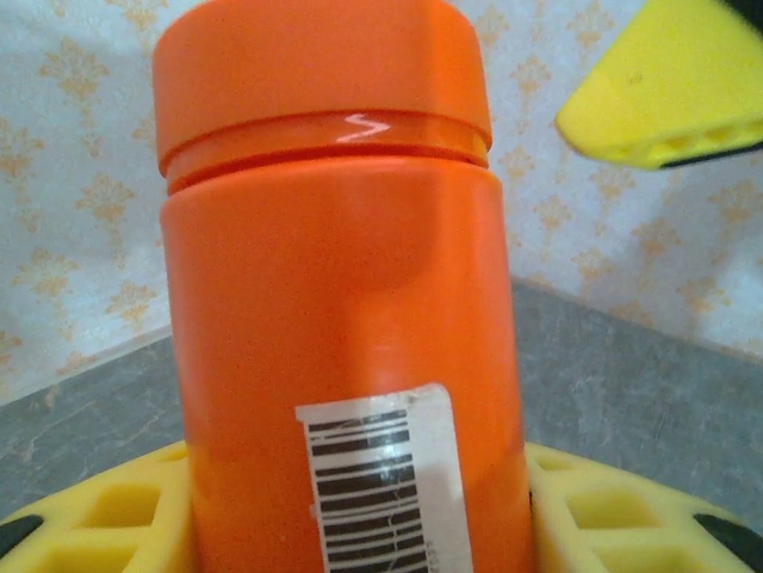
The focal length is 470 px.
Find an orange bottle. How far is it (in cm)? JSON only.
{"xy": [332, 214], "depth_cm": 5.0}
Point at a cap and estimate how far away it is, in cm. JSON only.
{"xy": [240, 62], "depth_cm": 5.2}
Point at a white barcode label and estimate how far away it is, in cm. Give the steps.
Pixel: (388, 490)
Endpoints: (315, 501), (461, 476)
Size in the image = sqrt((461 - 315)^2 + (501 - 476)^2) = 148 px
Actual size ≈ 1.7 cm
Distance = focal length * actual size / size in the image = 470 * 1.7 / 148 = 5.4 cm
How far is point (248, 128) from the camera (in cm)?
5.2
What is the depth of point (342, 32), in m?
0.051
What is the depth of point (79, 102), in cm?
44.9
